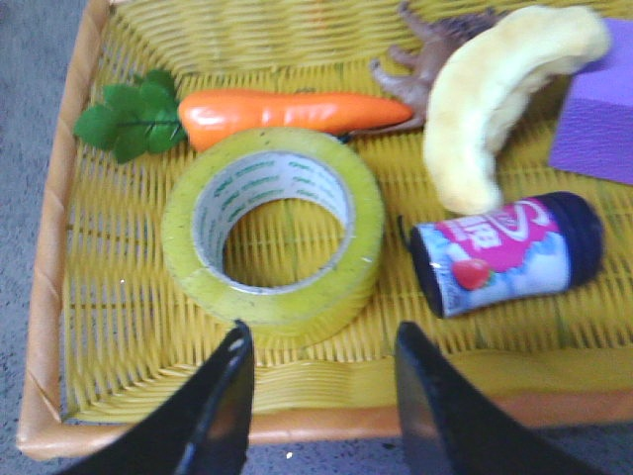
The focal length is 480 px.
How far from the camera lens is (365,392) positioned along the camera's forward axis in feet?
0.674

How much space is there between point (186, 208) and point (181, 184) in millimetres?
15

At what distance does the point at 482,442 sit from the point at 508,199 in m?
0.239

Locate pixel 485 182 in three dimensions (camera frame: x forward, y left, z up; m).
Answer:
(0.257, -0.087, 0.024)

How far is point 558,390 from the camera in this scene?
18.0 cm

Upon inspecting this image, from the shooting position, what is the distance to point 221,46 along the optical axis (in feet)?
1.120

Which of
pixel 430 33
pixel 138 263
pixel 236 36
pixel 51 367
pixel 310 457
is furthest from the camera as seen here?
pixel 236 36

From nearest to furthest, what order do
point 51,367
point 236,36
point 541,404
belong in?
point 541,404
point 51,367
point 236,36

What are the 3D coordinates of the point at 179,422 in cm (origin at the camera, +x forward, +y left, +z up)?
(7.5, 2.2, -3.0)

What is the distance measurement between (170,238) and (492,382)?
16.0 cm

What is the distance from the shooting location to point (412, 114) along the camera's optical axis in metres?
0.303

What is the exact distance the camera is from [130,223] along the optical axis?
0.280m

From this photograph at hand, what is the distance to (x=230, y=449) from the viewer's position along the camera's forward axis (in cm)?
9.2

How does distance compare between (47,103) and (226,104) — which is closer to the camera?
(226,104)

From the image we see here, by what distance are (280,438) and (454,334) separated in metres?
0.114

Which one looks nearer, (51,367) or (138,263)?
(51,367)

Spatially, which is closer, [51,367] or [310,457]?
[51,367]

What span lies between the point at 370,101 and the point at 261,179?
82 millimetres

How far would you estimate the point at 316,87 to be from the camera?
34.0 cm

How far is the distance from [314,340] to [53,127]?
0.841 feet

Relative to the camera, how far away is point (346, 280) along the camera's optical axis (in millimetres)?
224

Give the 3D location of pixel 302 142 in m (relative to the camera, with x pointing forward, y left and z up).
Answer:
(0.262, 0.010, 0.046)

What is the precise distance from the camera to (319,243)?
29.0 centimetres
